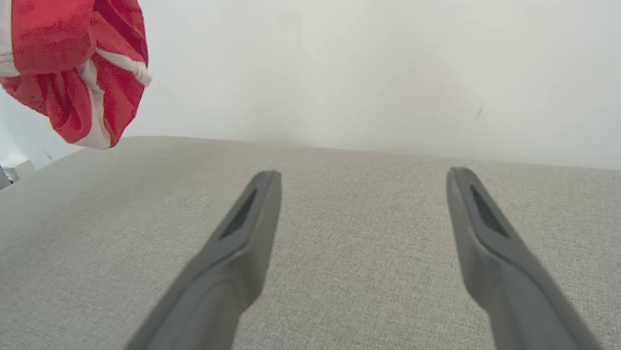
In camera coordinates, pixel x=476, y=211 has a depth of 89 mm.
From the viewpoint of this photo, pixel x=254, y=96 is 755 mm away.
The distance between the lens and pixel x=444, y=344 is 241 mm.
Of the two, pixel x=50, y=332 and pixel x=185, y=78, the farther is pixel x=185, y=78.
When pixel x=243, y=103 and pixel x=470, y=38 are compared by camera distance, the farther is pixel x=243, y=103.
